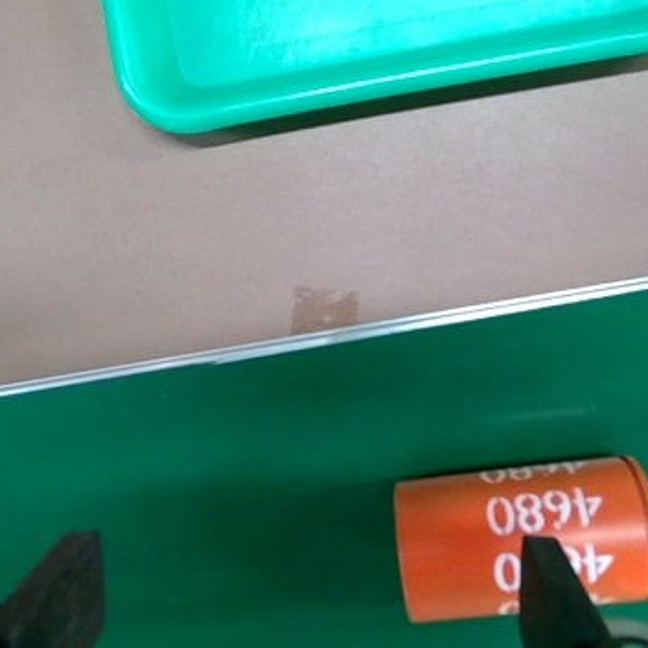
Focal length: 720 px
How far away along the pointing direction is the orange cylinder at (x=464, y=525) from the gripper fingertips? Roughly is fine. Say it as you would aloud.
Six centimetres.

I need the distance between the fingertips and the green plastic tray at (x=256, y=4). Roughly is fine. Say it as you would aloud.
Twenty-four centimetres.

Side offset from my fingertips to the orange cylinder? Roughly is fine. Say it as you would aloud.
Right by four centimetres.

